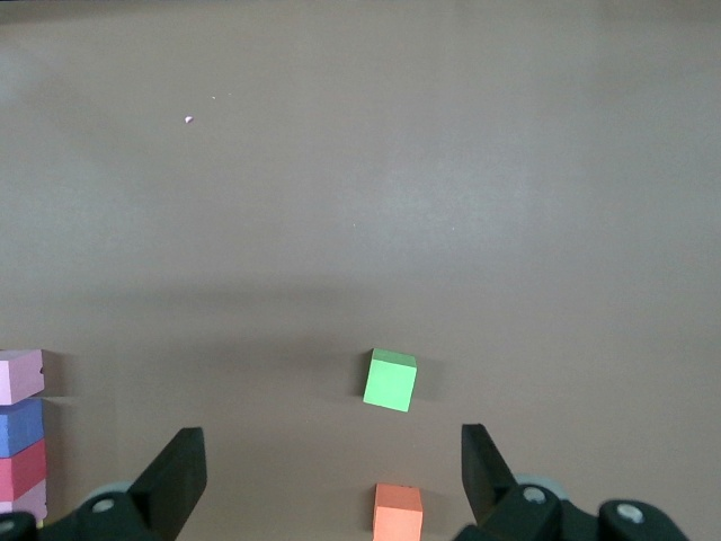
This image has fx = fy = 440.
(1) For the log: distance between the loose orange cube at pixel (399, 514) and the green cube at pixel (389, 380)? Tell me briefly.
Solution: It comes to 18.6 centimetres.
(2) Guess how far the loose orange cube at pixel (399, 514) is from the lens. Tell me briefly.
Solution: Close to 58.1 centimetres.
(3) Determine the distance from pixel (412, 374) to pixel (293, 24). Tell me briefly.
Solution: Looks like 49.5 centimetres.
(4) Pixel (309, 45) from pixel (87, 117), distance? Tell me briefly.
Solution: Roughly 32.4 centimetres in a straight line.
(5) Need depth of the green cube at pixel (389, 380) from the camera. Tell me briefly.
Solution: It's 56.7 centimetres away.
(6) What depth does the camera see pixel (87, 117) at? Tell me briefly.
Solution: About 60.0 centimetres.
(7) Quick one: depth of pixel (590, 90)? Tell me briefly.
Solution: Roughly 58.5 centimetres.
